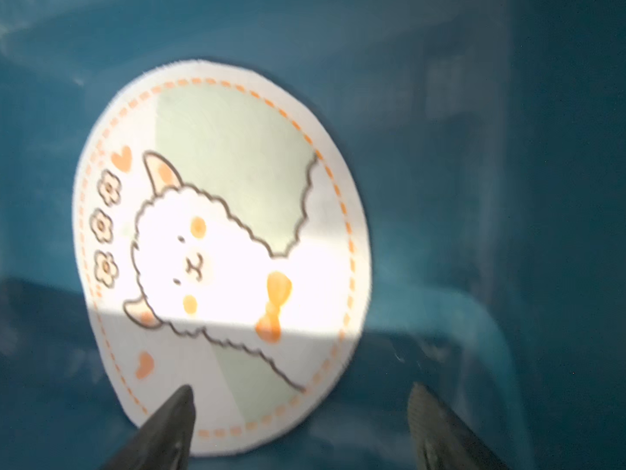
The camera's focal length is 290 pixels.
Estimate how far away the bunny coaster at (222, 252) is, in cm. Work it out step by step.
Real size ≈ 18.2 cm
Edges: (179, 62), (267, 440)
Size in pixels = √((267 − 179)² + (440 − 62)²) = 388 px
Depth = focal length × real size ÷ size in pixels = 290 × 18.2 ÷ 388 = 13.6 cm
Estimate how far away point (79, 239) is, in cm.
17.5
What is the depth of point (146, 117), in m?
0.146
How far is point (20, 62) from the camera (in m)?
0.168
